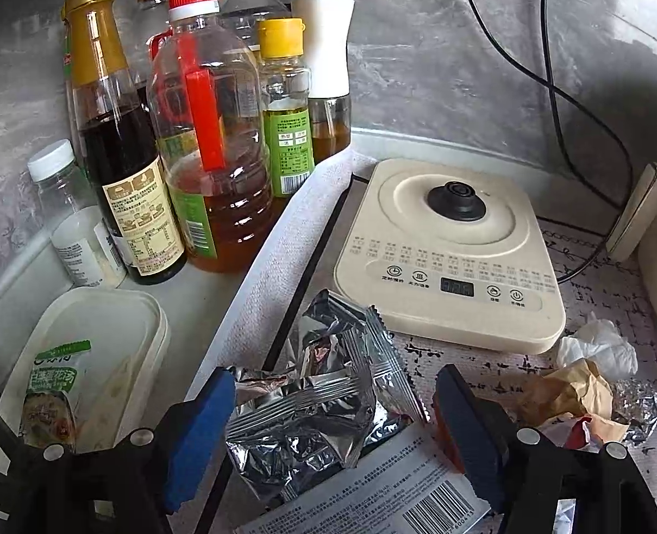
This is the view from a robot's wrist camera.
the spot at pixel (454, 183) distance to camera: 285 mm
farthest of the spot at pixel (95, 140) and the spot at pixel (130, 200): the spot at pixel (130, 200)
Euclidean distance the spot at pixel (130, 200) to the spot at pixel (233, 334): 123 mm
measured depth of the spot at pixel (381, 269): 227 mm
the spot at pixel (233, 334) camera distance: 190 mm
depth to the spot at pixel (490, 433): 69 mm
